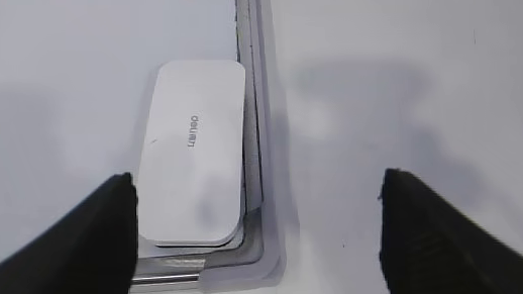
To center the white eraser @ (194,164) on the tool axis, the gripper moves 0.036 meters to the left and 0.087 meters down.
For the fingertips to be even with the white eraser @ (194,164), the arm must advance 0.160 meters.
